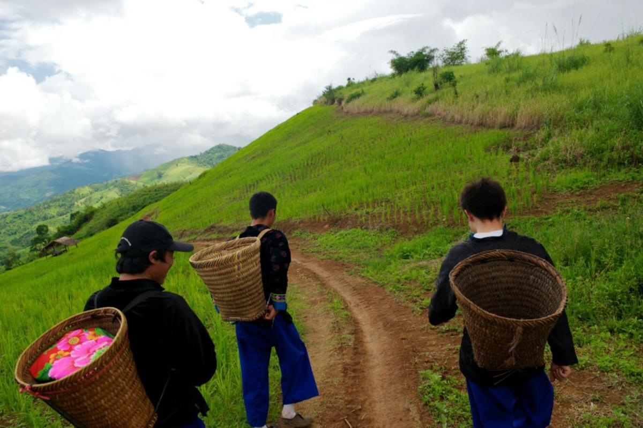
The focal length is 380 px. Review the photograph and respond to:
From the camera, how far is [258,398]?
319 cm

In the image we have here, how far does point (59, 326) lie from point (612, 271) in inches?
209

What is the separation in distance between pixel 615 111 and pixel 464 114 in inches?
216

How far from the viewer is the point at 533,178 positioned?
8266 millimetres

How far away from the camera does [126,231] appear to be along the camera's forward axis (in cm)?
213

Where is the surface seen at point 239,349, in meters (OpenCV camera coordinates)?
(-0.71, 1.18, 3.29)

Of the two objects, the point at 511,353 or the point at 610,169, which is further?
the point at 610,169

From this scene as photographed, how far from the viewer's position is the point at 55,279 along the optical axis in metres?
11.3

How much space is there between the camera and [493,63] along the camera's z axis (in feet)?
60.5

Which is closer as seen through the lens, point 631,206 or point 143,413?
point 143,413

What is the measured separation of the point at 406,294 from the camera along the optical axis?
5828mm

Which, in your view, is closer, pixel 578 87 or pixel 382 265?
pixel 382 265

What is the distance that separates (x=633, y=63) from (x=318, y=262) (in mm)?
11573

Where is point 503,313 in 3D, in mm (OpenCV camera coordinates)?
(1061, 580, 2203)

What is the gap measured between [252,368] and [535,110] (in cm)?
1094

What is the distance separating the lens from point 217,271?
9.18 ft

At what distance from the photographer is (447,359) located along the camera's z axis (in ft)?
13.2

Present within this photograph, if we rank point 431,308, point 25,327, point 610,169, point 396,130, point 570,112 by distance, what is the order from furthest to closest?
point 396,130 > point 570,112 > point 610,169 > point 25,327 > point 431,308

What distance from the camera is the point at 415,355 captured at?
167 inches

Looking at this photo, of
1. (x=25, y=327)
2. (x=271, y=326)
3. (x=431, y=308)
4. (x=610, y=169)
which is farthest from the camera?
(x=610, y=169)

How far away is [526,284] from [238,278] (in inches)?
74.9

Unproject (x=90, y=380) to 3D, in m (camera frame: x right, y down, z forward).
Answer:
(-0.94, 0.68, 1.54)

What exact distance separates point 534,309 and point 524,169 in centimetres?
782
